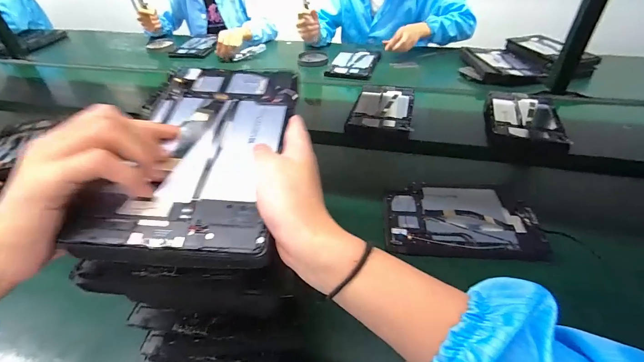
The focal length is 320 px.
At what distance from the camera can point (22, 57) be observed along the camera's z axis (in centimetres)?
150.2

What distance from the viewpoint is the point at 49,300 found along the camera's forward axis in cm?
48.5

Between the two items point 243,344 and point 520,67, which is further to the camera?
point 520,67

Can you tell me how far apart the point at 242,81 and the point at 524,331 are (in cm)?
34.2

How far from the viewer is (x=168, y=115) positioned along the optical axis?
32.0cm

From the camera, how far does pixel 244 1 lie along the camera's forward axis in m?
1.564

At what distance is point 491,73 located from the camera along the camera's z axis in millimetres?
1016

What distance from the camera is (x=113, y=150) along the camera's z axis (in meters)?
0.237

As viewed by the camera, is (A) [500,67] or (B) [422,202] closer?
(B) [422,202]

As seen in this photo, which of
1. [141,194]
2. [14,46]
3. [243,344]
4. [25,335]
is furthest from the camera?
[14,46]

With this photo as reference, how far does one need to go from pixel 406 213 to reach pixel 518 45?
1.042 meters

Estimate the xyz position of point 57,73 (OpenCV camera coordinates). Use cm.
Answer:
(-140.3, -56.7, 168.9)

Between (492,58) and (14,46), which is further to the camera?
(14,46)

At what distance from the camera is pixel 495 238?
50.5cm

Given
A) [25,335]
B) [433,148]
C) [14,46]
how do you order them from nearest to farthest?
[25,335], [433,148], [14,46]

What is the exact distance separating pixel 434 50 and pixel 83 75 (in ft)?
6.211

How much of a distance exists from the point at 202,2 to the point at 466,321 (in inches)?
73.62

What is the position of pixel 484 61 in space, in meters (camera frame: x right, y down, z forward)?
(0.554, -0.408, 1.087)

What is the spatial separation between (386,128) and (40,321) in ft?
2.428

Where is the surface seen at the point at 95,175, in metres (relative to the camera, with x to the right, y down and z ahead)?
(-0.151, -0.003, 0.212)

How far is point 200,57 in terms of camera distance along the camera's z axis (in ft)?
4.476

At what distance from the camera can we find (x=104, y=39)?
1.812 m
